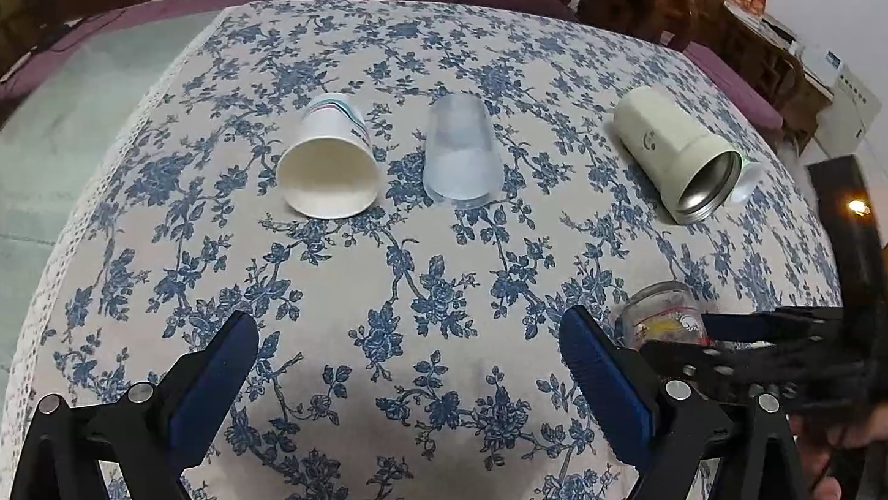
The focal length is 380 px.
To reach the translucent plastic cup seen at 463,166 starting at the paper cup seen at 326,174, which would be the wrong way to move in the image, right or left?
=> left
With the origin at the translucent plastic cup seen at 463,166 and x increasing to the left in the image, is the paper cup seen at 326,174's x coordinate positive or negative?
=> positive
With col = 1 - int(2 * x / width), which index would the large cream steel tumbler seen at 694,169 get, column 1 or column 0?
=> column 0
